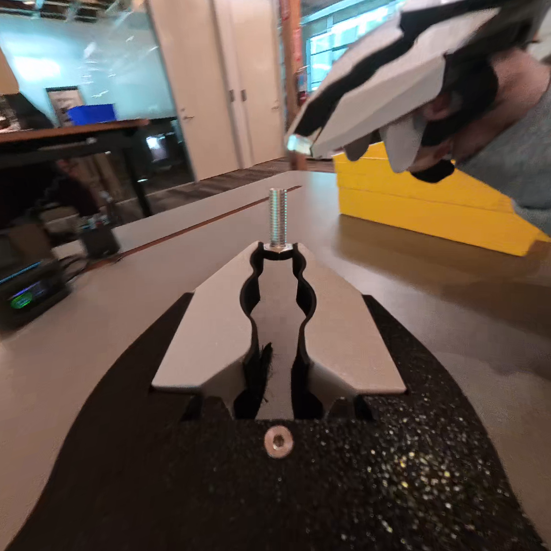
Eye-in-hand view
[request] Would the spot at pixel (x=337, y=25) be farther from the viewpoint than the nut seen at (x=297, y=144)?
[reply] yes
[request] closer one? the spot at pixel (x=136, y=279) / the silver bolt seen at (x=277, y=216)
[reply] the silver bolt seen at (x=277, y=216)
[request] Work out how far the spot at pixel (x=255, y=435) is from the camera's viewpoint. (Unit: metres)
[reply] 0.051 metres
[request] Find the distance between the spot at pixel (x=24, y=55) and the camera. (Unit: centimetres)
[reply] 238.6 centimetres
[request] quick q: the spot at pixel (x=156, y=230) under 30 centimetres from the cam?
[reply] no
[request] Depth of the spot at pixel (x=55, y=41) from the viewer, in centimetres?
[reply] 249.8 centimetres
